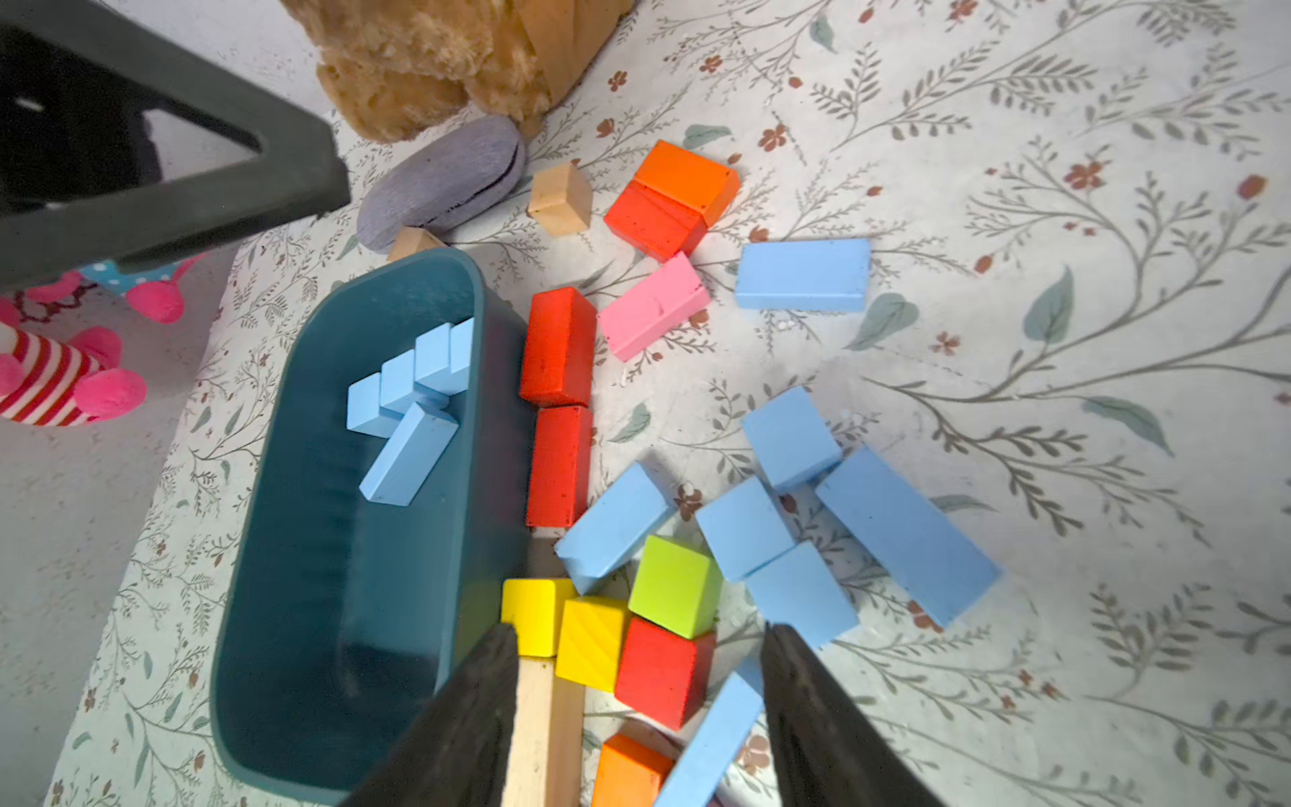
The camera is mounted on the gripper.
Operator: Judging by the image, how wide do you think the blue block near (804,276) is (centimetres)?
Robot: 3.2 centimetres
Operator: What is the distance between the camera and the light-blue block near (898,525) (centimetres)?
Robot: 17.2 centimetres
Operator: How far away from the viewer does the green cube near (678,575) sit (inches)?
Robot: 7.3 inches
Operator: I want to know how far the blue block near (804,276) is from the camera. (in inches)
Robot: 8.5 inches
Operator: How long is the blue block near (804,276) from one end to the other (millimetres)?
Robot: 60 millimetres
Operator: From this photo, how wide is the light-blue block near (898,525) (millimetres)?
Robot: 28 millimetres
